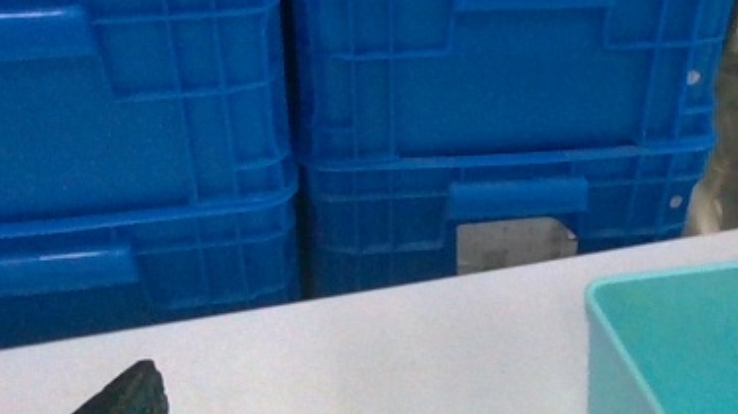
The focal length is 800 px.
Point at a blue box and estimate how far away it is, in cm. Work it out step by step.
Location: (442, 44)
Opposite edges: (292, 11), (732, 2)
Apparent size = √((732 - 292)² + (11 - 2)²) = 440 px
Actual size ≈ 30.7 cm
Distance = focal length × actual size / apparent size = 800 × 30.7 / 440 = 55.8 cm
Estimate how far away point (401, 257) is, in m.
0.617
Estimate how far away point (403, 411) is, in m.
0.434
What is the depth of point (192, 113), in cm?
48.7
